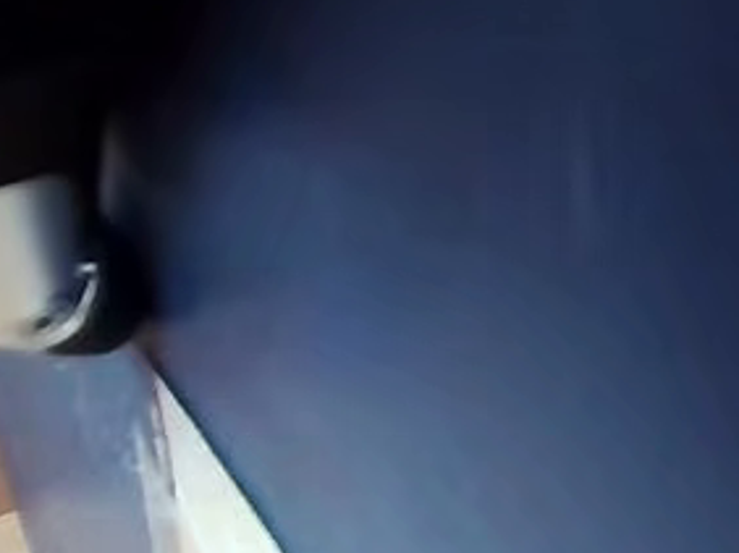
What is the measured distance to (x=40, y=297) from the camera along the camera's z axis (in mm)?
90

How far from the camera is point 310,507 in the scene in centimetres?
8.6

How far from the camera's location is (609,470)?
2.10 inches

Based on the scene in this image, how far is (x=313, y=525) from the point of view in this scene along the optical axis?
0.087m

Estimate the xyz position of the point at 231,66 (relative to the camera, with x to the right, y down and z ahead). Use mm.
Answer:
(-12, -18, 74)

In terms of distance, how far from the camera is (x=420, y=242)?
0.062m

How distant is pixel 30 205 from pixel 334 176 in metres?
0.032

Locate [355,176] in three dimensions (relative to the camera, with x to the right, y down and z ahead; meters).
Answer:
(-0.001, -0.008, 0.066)

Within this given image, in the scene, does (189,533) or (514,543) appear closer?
(514,543)

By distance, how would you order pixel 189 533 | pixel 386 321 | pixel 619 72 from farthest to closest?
pixel 189 533 → pixel 386 321 → pixel 619 72

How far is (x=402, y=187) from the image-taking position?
0.203ft

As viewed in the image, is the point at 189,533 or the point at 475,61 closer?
the point at 475,61

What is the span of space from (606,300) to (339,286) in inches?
1.08

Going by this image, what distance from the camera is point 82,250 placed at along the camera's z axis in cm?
9.0

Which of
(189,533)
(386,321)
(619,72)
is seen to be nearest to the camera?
(619,72)

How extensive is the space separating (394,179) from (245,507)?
0.170 ft

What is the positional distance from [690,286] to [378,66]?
0.091ft

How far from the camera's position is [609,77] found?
47 millimetres

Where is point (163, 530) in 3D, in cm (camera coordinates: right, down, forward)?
(-2.8, 3.6, 11.9)

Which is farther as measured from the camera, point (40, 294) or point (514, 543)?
point (40, 294)

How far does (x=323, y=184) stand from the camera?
6.9cm
